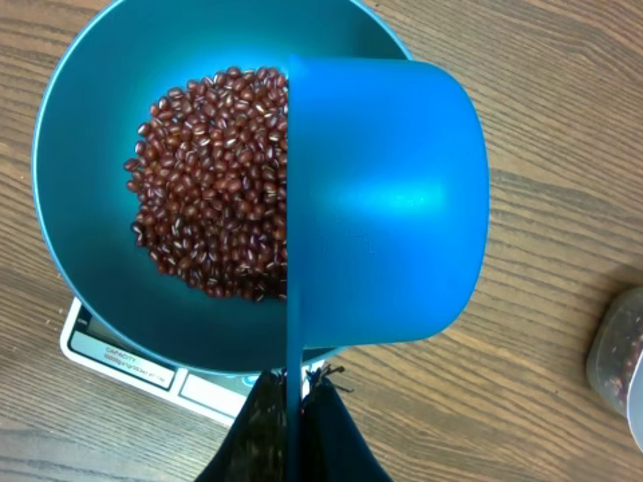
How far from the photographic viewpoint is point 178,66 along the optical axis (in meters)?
0.214

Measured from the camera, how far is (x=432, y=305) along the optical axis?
0.099m

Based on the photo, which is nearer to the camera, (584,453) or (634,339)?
(634,339)

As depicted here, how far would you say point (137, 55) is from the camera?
0.628ft

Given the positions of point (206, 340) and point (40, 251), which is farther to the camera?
point (40, 251)

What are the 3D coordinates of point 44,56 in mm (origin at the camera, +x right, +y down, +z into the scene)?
(-170, -113, 258)

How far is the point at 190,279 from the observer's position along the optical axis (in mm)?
219

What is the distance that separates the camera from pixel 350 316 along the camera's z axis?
0.097 metres

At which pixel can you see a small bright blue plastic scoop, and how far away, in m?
(383,201), 0.092 m

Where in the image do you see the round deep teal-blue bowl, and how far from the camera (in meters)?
(68,159), 0.183 meters

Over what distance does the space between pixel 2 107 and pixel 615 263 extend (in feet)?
1.347

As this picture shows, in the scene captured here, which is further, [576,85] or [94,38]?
[576,85]

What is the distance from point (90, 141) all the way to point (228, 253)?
0.082 metres

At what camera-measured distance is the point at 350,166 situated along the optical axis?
0.092 meters

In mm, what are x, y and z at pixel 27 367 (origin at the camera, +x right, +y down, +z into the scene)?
(-188, 81, 270)

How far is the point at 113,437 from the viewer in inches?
10.95

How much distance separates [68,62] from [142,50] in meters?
0.035

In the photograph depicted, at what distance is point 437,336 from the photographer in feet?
0.961

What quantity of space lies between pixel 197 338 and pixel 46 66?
0.199 meters
